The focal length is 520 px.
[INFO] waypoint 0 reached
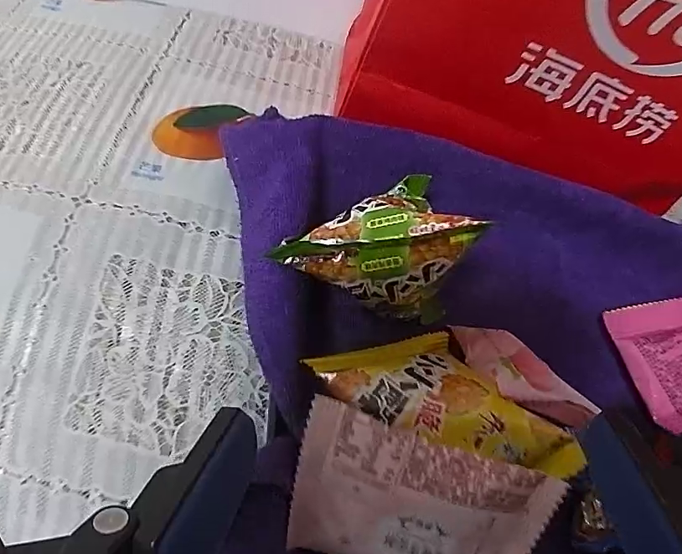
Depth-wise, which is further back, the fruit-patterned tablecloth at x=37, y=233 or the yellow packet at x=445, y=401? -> fruit-patterned tablecloth
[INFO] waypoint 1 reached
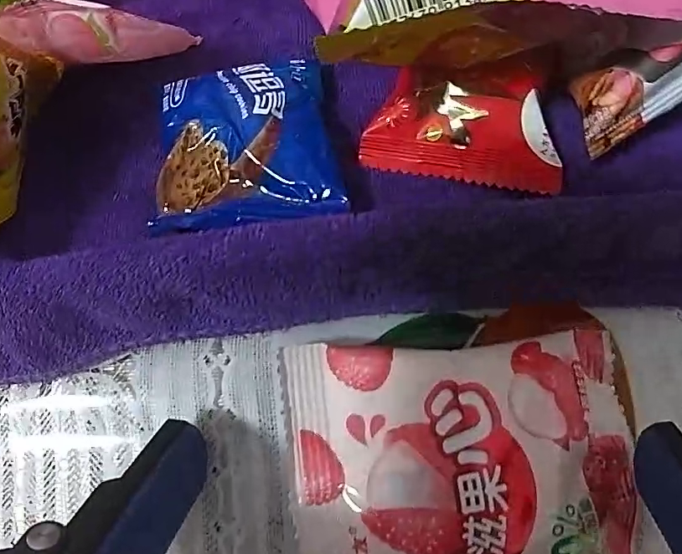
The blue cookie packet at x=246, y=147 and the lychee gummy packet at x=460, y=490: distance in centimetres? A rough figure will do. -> 10
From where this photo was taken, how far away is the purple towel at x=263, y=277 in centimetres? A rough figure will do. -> 10
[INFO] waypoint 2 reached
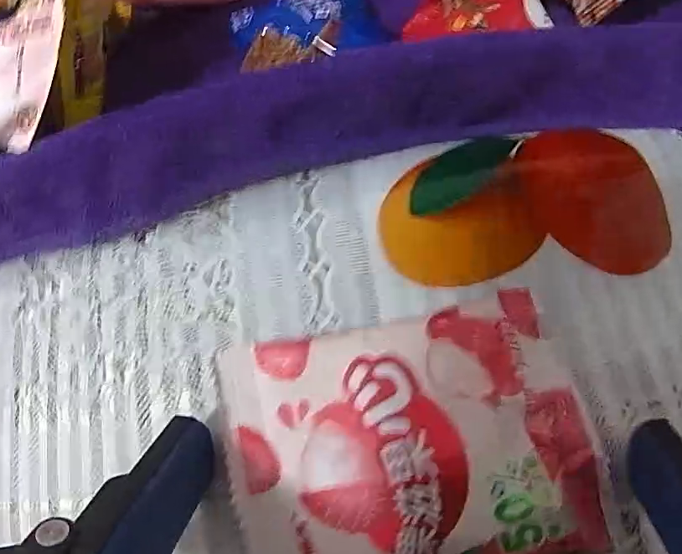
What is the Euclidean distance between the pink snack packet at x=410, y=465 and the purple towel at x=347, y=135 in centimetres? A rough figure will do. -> 8
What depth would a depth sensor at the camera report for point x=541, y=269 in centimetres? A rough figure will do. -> 12
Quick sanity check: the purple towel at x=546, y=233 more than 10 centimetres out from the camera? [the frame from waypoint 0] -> Yes
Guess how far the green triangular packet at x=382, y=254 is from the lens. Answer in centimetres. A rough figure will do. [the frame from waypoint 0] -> 17
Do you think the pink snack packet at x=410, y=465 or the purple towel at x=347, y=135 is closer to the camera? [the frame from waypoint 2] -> pink snack packet
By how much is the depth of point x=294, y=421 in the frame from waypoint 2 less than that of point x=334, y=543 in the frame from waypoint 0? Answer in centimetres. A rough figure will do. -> 3
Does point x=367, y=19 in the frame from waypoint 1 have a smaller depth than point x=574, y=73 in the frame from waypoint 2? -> Yes
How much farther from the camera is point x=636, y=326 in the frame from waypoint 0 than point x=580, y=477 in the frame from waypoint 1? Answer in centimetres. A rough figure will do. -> 14
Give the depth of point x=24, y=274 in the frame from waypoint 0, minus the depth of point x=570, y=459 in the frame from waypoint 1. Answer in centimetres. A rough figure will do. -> 9
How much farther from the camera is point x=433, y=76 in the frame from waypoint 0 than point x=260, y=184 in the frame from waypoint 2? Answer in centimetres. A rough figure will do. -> 8
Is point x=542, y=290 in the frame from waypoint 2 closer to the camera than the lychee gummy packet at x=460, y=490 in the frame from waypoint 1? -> No
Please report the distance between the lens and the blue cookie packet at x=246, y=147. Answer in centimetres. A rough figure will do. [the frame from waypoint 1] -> 13
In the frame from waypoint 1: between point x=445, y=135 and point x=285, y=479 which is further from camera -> point x=445, y=135
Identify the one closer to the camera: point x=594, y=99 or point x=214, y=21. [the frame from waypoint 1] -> point x=594, y=99
